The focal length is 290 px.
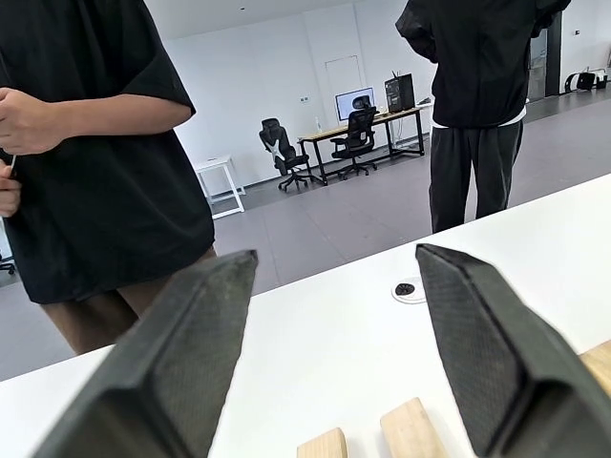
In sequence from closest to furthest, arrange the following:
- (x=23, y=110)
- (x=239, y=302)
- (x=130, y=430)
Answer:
(x=130, y=430), (x=239, y=302), (x=23, y=110)

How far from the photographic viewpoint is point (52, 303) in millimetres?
591

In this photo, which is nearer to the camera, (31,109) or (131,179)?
(31,109)

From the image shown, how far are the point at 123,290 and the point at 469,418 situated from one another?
70.0 cm

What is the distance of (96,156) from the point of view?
0.493 metres

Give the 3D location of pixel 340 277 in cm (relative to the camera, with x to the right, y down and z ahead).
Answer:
(3.8, 5.4, 46.4)

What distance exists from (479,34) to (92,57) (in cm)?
117.4

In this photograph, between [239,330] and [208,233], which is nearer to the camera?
[239,330]

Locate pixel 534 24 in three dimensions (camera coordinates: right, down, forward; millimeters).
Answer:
(767, -776, 1001)

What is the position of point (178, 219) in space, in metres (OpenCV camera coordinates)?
(-0.289, -0.050, 0.603)

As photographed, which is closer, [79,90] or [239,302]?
[239,302]

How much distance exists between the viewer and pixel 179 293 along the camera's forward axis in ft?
0.212

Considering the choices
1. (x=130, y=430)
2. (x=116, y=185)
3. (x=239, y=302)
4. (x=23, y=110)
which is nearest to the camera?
(x=130, y=430)

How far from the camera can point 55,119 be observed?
16.13 inches

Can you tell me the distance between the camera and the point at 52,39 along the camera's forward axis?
441 millimetres

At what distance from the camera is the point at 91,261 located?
0.546 metres

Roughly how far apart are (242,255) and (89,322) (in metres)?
0.750

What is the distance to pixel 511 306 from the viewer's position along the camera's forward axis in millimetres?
60

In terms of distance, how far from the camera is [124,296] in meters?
0.624

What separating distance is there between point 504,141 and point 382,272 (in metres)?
1.056

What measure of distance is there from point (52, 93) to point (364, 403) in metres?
0.634

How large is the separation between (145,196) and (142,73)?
0.693ft

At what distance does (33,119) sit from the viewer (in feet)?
1.269
